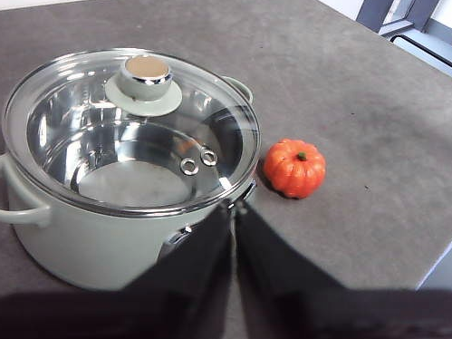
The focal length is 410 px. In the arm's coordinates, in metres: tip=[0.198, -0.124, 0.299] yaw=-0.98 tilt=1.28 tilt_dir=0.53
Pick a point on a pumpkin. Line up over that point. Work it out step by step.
Pumpkin: at (295, 168)
Where the gripper would land: below the picture
Offset right in the picture ~ 0.130 m
Offset up in the picture ~ 0.300 m
Picture right, in the arm's axes = (cos(yaw), sin(yaw)) = (cos(-0.98), sin(-0.98)) = (0.557, -0.830)
Picture up, in the arm's axes = (-sin(yaw), cos(yaw)) = (0.830, 0.557)
Move = offset right * picture right + offset up * picture up = 0.130 * (0.557, -0.830) + 0.300 * (0.830, 0.557) = (0.321, 0.059) m
Goal = tip + move = (0.198, -0.124) + (0.321, 0.059) = (0.519, -0.065) m
Distance to move = sqrt(0.321**2 + 0.059**2) = 0.326 m
Lined up already (within 0.02 m)? 0.326 >= 0.02, so no
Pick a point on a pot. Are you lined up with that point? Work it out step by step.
Pot: at (100, 246)
Where the gripper would land: below the picture
Offset right in the picture ~ -0.071 m
Offset up in the picture ~ 0.120 m
Picture right, in the arm's axes = (cos(yaw), sin(yaw)) = (cos(-0.98), sin(-0.98)) = (0.557, -0.830)
Picture up, in the arm's axes = (-sin(yaw), cos(yaw)) = (0.830, 0.557)
Move = offset right * picture right + offset up * picture up = -0.071 * (0.557, -0.830) + 0.120 * (0.830, 0.557) = (0.060, 0.126) m
Goal = tip + move = (0.198, -0.124) + (0.060, 0.126) = (0.258, 0.002) m
Distance to move = sqrt(0.060**2 + 0.126**2) = 0.140 m
Lined up (within 0.02 m)? 0.140 >= 0.02, so no
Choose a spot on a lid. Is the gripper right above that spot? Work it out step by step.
Lid: at (132, 133)
Where the gripper would land: below the picture
Offset right in the picture ~ -0.079 m
Offset up in the picture ~ 0.302 m
Picture right, in the arm's axes = (cos(yaw), sin(yaw)) = (cos(-0.98), sin(-0.98)) = (0.557, -0.830)
Picture up, in the arm's axes = (-sin(yaw), cos(yaw)) = (0.830, 0.557)
Move = offset right * picture right + offset up * picture up = -0.079 * (0.557, -0.830) + 0.302 * (0.830, 0.557) = (0.207, 0.234) m
Goal = tip + move = (0.198, -0.124) + (0.207, 0.234) = (0.405, 0.110) m
Distance to move = sqrt(0.207**2 + 0.234**2) = 0.312 m
Lined up (within 0.02 m)? 0.312 >= 0.02, so no
